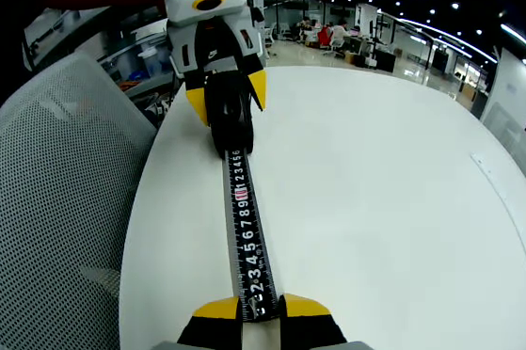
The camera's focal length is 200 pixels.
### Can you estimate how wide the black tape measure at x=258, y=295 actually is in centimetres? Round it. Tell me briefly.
Around 2cm, I'd say.

